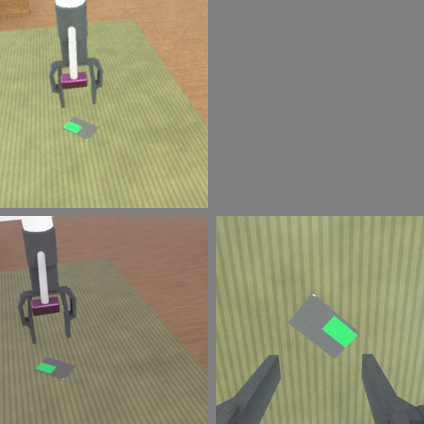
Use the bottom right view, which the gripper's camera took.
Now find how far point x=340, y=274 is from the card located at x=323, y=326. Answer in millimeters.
74 mm

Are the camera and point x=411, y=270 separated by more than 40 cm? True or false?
false

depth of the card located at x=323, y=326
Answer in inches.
8.5 in

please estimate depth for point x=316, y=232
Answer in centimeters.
17.9 cm

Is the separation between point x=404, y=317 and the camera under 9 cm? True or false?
false

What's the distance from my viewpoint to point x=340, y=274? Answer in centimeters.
19.3 cm

